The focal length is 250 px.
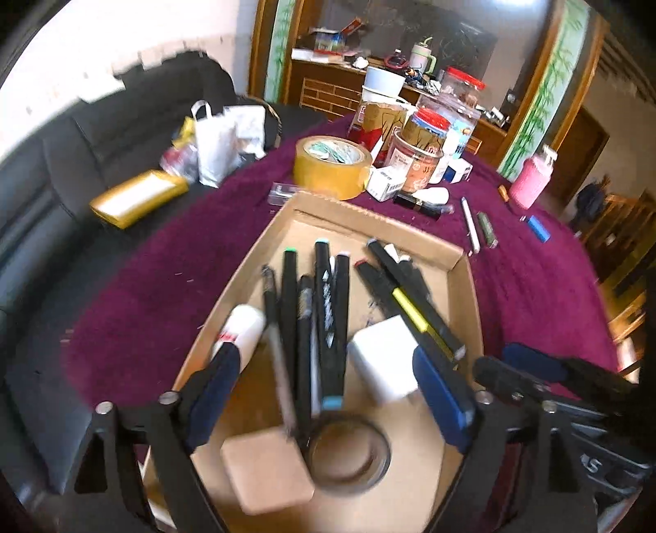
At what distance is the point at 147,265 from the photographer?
0.21 m

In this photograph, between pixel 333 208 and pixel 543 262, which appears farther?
pixel 543 262

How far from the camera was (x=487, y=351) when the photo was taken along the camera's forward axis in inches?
8.95

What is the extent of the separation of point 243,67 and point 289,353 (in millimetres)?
1821

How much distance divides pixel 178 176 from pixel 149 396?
0.86 meters

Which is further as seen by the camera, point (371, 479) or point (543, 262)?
point (543, 262)

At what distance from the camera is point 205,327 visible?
0.490 feet

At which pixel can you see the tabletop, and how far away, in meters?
(533, 287), 0.315 meters

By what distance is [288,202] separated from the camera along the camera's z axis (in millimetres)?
247

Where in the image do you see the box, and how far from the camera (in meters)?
(461, 263), 0.258 meters

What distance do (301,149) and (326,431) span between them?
1.050ft

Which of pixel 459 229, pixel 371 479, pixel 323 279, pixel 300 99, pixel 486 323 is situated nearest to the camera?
pixel 371 479

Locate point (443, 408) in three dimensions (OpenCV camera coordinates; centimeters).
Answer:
(4.2, 4.8, 7.4)

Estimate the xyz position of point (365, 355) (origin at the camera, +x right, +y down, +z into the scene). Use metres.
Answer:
(0.027, 0.057, 0.170)

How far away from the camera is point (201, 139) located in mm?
667

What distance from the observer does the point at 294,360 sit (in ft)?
0.56

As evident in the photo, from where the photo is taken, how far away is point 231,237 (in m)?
0.25

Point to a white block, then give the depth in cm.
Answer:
(383, 365), 16.7 cm

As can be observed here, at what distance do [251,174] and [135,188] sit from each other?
718 mm

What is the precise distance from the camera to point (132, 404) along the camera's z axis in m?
0.13
